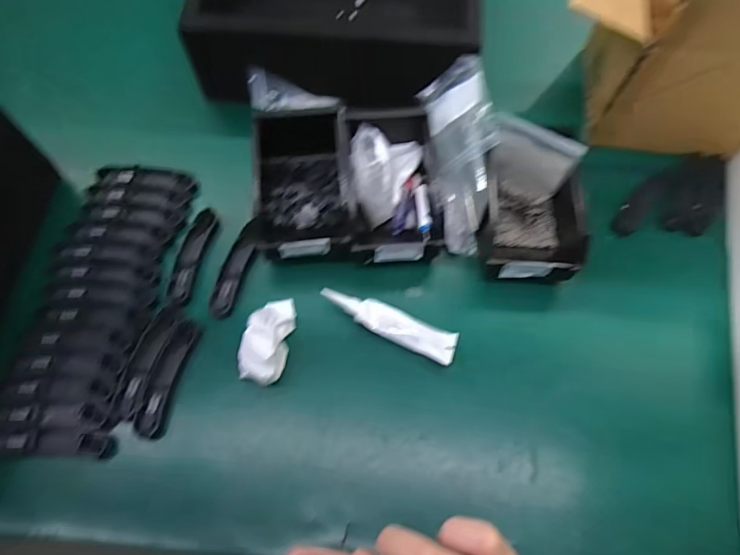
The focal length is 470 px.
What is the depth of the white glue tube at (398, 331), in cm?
50.7
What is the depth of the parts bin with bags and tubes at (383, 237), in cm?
54.7
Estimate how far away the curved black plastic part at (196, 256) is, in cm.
53.7
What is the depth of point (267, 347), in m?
0.462
